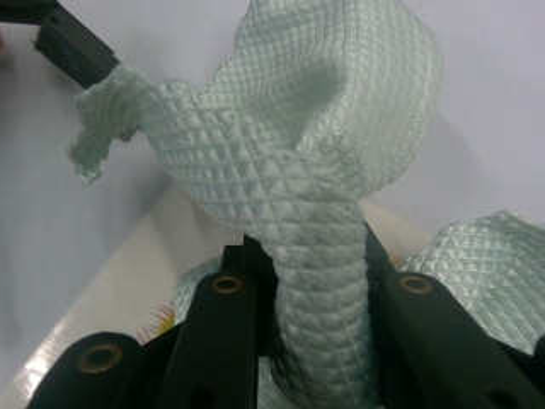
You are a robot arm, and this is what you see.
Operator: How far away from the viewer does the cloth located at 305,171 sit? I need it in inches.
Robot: Close to 2.6 in.
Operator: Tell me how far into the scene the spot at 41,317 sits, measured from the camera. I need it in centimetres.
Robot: 12.2 cm, roughly.
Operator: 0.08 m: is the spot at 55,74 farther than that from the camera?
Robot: Yep
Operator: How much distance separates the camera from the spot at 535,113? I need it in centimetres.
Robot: Its depth is about 15.1 cm.
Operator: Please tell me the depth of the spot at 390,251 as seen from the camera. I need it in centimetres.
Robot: Roughly 12.8 cm from the viewpoint.
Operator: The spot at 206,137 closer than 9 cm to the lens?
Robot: Yep
